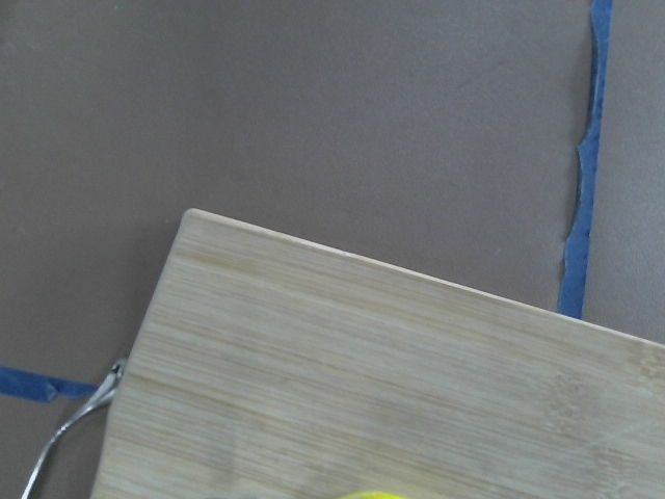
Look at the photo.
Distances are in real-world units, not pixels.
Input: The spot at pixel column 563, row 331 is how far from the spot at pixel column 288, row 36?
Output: Straight line: 17.1 centimeters.
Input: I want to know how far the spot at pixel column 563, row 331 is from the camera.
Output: Approximately 18.0 centimeters.
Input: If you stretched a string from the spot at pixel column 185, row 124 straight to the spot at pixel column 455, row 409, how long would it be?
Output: The distance is about 16.1 centimeters.
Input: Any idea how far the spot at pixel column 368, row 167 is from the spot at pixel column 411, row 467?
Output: I'd say 11.9 centimeters.
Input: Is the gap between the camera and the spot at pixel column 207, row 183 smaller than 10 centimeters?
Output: nope
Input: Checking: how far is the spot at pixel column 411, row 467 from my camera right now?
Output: Approximately 17.0 centimeters.
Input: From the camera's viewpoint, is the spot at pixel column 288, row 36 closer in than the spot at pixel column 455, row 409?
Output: nope
